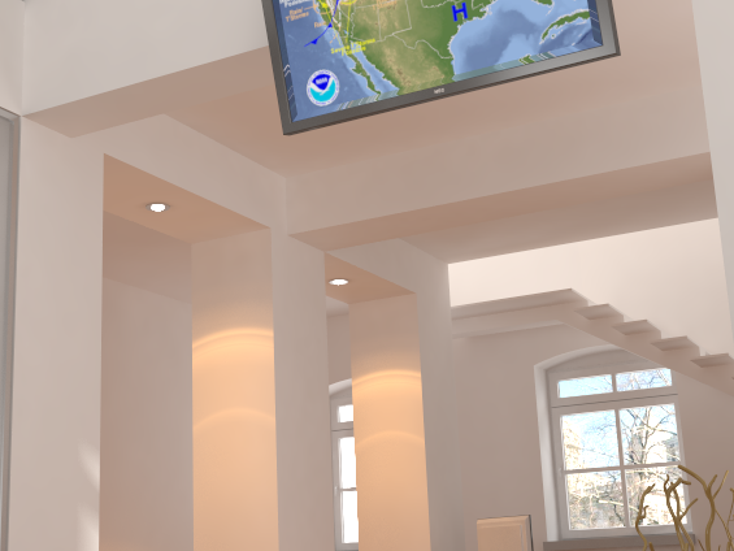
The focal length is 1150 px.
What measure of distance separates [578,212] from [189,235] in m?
3.05

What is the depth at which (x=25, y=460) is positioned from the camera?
5198 millimetres

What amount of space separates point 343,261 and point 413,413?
1.56 meters

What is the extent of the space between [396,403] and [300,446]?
2014mm

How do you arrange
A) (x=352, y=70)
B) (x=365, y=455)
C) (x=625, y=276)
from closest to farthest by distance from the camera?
1. (x=352, y=70)
2. (x=365, y=455)
3. (x=625, y=276)

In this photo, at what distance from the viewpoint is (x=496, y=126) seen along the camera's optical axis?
702 centimetres

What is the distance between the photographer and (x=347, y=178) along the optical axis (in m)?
7.52

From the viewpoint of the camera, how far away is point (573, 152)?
682cm

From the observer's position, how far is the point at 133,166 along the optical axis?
627 centimetres

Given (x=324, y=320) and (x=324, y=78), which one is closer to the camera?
(x=324, y=78)

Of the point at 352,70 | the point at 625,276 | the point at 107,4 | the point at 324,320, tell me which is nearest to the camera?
the point at 352,70

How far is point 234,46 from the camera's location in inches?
197

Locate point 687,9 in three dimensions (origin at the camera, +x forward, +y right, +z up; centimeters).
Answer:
(565, 156, 129)

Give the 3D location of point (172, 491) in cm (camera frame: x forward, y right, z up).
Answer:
(1042, -177, -196)

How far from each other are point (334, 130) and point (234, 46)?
1996 mm

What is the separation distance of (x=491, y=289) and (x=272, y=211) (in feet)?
13.6

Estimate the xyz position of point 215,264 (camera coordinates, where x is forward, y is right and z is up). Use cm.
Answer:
(762, -101, 7)

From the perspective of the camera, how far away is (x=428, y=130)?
7.03 meters

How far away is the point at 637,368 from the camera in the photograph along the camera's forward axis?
35.2 ft

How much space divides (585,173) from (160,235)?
360cm

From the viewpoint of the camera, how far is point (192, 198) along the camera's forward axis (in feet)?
22.4

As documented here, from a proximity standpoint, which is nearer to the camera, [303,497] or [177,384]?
[303,497]

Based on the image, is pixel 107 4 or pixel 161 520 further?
pixel 161 520
